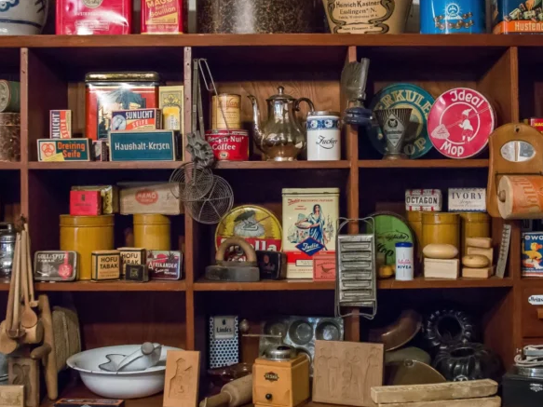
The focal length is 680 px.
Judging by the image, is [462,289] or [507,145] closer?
[507,145]

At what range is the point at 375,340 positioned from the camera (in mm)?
2902

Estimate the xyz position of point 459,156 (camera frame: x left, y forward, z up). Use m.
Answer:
(-0.73, 2.63, 0.18)

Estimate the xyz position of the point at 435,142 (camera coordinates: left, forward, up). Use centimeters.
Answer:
(-64, 264, 24)

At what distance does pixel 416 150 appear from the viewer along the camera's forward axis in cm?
279

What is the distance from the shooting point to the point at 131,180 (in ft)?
9.53

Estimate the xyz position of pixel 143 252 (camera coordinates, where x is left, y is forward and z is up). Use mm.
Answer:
(495, 2646, -190)

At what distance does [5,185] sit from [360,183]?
1.56m

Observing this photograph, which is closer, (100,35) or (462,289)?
(100,35)

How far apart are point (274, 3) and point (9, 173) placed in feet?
4.54

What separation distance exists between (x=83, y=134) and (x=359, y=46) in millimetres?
1273

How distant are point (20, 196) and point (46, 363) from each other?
671mm

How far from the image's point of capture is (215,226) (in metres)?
2.96

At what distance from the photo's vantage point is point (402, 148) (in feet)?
9.01

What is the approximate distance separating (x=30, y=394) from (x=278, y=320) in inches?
38.9

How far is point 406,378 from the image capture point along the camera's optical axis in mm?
2517

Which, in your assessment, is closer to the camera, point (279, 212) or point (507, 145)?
point (507, 145)

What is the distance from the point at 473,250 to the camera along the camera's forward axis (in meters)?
2.64

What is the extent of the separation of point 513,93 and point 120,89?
5.02 ft

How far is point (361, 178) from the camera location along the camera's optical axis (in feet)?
9.63

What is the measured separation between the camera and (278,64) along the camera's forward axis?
9.39 ft
